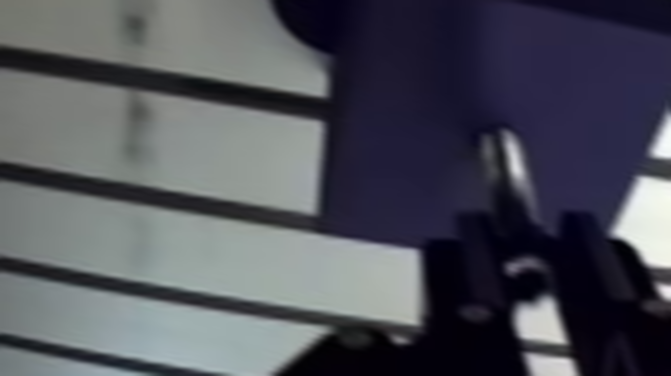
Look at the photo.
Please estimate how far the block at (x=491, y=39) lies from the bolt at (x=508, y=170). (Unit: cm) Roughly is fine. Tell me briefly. Best guess: 3cm.
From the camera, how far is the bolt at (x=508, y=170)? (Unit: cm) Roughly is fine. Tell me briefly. 19cm or so.
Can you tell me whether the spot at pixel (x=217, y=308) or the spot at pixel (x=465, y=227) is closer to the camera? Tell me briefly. The spot at pixel (x=465, y=227), it seems.
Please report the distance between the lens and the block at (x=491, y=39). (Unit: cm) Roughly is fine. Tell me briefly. Roughly 19cm.
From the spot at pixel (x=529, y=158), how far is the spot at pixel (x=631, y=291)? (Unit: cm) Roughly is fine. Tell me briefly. It's about 7cm.
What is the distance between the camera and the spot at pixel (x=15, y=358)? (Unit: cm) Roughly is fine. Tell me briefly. Its depth is about 39cm.
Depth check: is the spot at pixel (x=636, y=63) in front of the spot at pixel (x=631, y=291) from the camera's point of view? no
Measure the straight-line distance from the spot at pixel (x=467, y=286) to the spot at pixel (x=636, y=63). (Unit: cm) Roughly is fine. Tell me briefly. Straight line: 8cm.
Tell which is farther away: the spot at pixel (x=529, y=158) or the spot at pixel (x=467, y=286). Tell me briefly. My answer is the spot at pixel (x=529, y=158).
